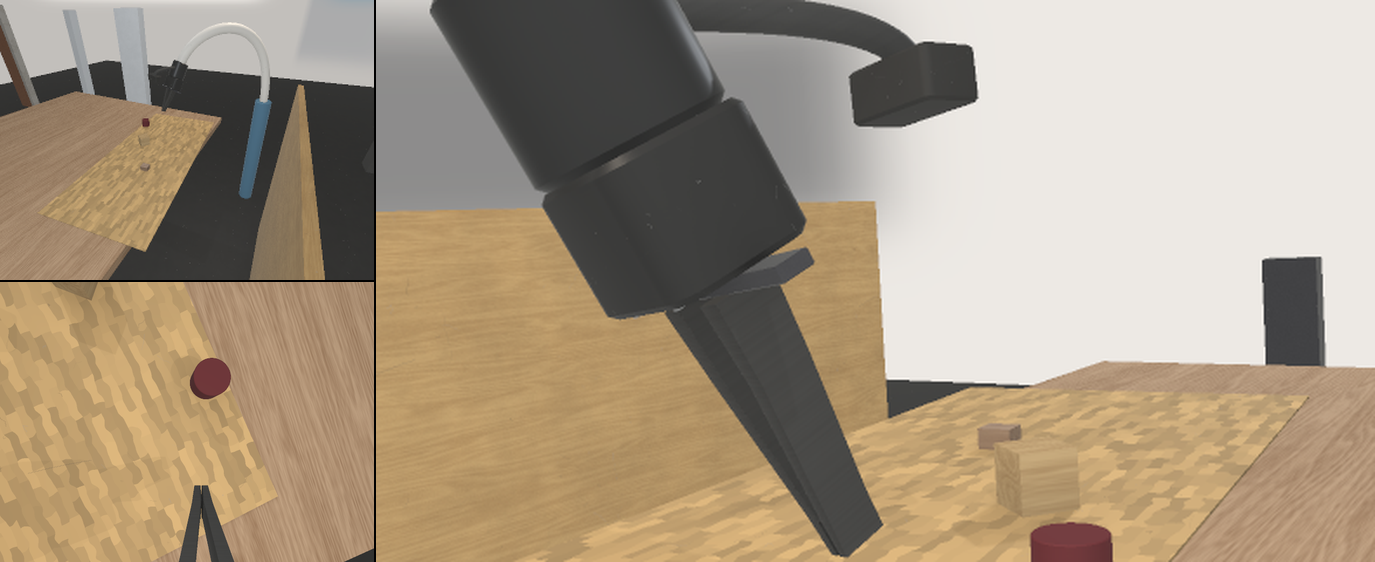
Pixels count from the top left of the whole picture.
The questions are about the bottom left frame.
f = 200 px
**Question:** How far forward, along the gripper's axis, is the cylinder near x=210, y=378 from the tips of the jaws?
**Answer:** Around 5.6 centimeters forward.

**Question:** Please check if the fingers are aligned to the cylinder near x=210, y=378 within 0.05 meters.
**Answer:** no

